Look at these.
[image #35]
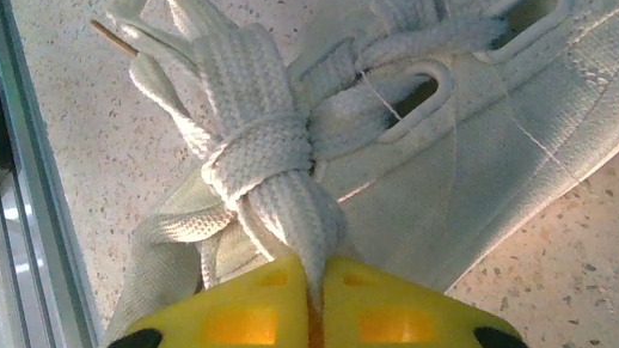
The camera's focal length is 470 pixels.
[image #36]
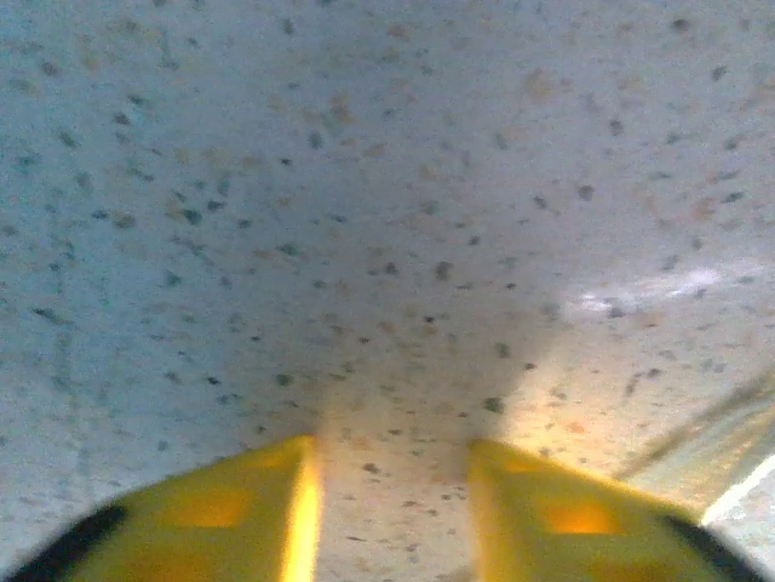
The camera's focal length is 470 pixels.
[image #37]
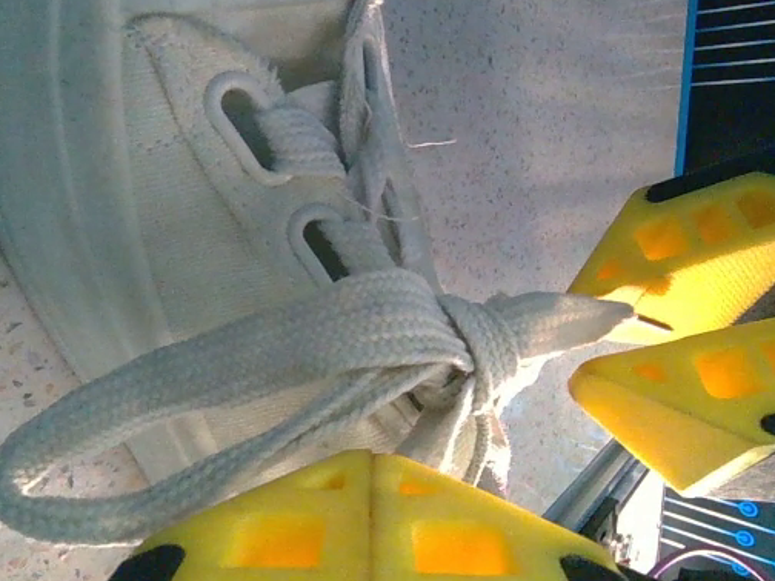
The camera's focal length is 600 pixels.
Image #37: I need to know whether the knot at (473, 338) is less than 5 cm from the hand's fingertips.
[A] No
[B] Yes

[B] Yes

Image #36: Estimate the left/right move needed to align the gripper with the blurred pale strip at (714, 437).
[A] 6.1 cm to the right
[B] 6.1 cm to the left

[A] 6.1 cm to the right

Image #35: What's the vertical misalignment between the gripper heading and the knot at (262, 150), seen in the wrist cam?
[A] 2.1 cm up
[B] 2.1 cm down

[A] 2.1 cm up

